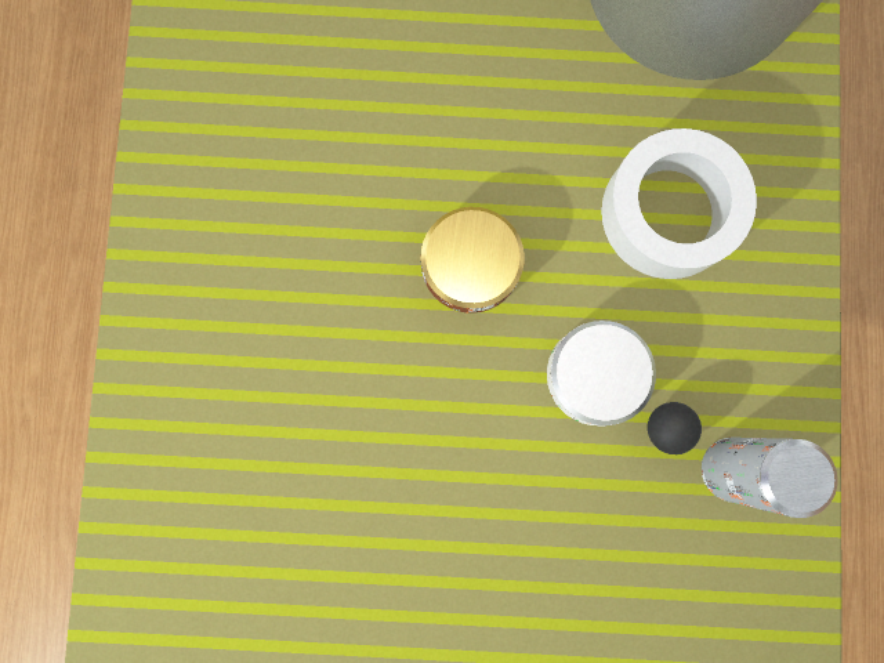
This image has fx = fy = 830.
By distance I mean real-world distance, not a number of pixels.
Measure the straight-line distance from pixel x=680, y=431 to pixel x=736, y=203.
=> 7.5 inches
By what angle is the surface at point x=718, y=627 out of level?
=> 0 degrees
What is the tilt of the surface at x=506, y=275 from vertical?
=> 89 degrees
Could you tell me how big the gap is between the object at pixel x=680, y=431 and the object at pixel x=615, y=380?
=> 0.4 inches
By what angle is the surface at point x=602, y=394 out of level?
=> 0 degrees
